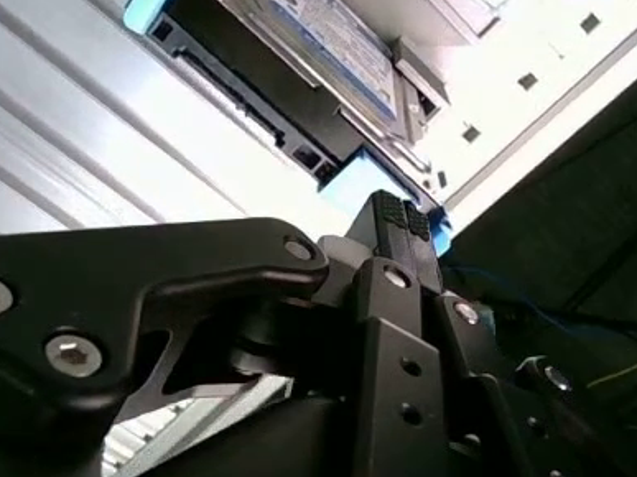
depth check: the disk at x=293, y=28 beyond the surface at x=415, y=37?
No

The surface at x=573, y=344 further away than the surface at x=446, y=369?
Yes

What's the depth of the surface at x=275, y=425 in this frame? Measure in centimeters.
The surface at x=275, y=425 appears at a camera distance of 8.1 centimeters.

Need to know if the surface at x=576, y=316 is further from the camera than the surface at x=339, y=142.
Yes

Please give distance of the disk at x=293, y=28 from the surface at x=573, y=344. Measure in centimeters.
The estimated distance from the surface at x=573, y=344 to the disk at x=293, y=28 is 135.0 centimeters.

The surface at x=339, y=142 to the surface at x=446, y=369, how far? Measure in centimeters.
The distance of the surface at x=339, y=142 from the surface at x=446, y=369 is about 10.5 centimeters.

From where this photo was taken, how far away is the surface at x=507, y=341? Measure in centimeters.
The camera sees the surface at x=507, y=341 at a depth of 140.7 centimeters.

